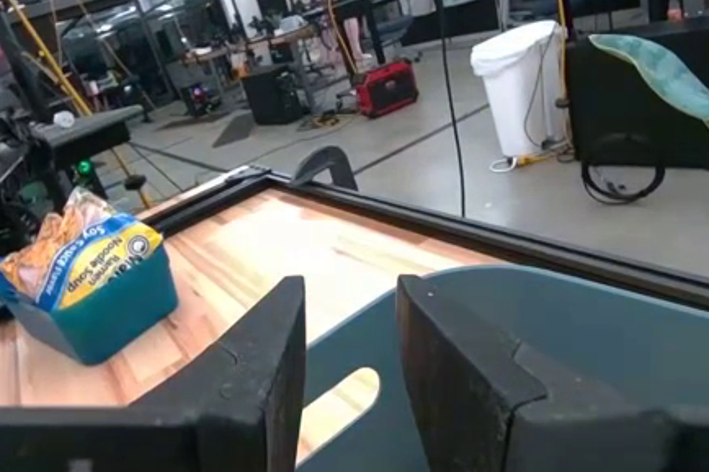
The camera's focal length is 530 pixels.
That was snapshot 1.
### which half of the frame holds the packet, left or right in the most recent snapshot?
left

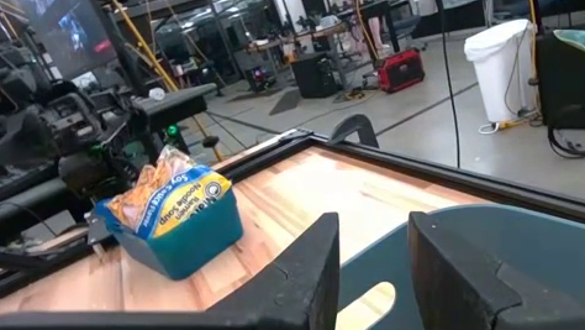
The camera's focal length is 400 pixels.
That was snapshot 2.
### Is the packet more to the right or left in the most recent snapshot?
left

